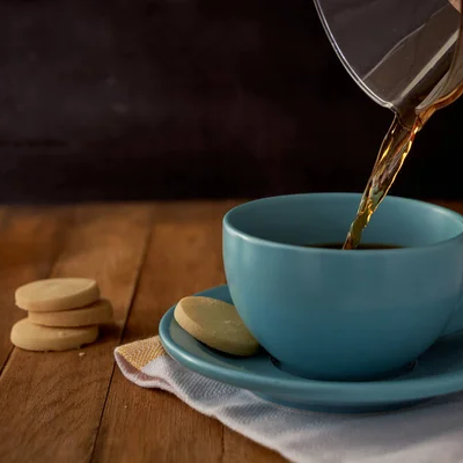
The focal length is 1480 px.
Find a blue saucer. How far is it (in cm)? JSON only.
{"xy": [361, 397], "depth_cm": 58.6}
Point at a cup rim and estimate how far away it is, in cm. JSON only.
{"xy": [345, 252], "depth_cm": 58.7}
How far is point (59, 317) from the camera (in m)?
0.719
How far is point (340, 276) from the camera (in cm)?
58.9
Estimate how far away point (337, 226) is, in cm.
68.4
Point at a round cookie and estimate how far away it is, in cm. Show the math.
Position in the image: (50, 337)
Opposite edges: (10, 336), (96, 337)
Size in pixels = √((96 - 10)² + (337 - 336)²) = 86 px
Actual size ≈ 4.1 cm
Depth = focal length · actual size / size in pixels = 1480 · 4.1 / 86 = 70.6 cm
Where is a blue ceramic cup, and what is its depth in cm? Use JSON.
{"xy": [358, 284], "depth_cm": 59.0}
